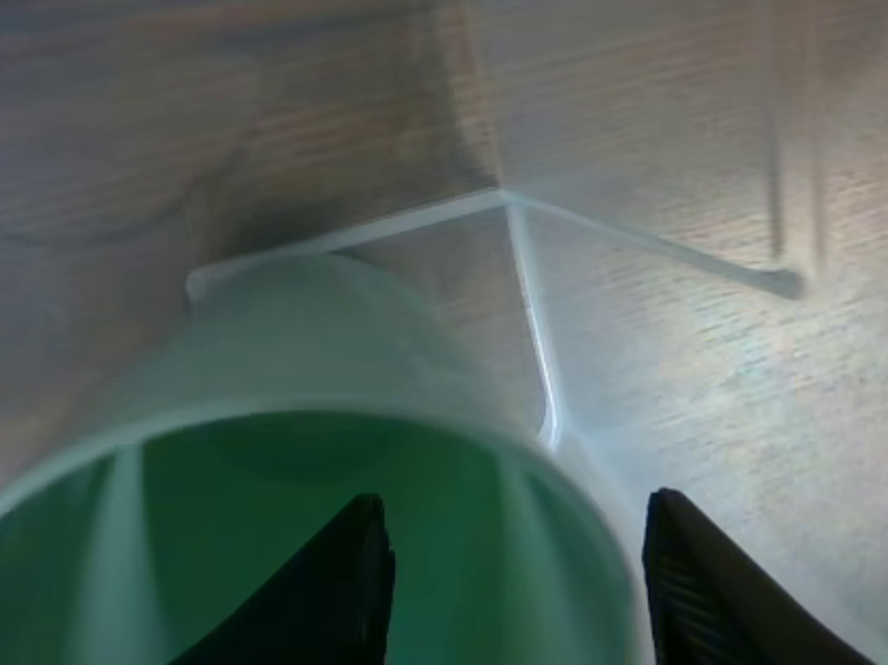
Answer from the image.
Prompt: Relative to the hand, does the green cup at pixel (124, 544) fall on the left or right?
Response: left

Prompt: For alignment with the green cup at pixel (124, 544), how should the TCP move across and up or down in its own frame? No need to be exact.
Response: left: 7 cm / down: 3 cm

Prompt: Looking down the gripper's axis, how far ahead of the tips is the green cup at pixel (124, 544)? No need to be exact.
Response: around 2 cm

